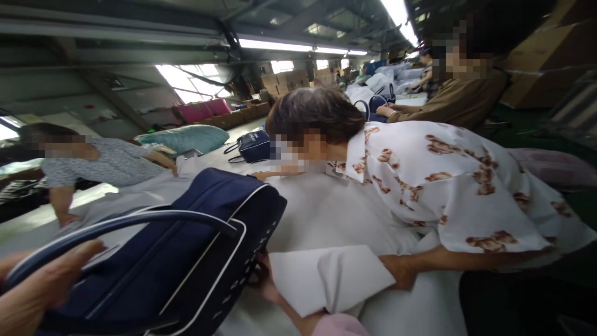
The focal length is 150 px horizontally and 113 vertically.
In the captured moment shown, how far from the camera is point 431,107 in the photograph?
628 millimetres

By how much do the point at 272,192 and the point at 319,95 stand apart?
0.988 ft

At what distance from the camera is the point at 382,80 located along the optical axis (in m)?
2.17

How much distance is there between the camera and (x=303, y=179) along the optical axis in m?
0.83

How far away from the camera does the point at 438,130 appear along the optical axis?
24.2 centimetres

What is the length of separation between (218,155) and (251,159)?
1.494ft

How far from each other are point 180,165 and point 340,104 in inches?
52.92

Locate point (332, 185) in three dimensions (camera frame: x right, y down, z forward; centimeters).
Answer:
(17.1, 13.0, 75.1)

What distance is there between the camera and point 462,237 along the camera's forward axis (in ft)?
0.81

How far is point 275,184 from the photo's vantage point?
0.84 meters

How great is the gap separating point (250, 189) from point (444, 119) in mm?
871

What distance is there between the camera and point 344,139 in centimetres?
32.9

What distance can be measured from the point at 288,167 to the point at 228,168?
71.3cm

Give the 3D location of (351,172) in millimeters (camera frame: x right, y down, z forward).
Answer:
(128, 17, 359)

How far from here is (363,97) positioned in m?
1.61

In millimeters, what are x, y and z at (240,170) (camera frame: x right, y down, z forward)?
(-478, 39, 1177)

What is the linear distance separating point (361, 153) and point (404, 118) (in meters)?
0.61

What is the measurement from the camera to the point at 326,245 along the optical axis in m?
0.52
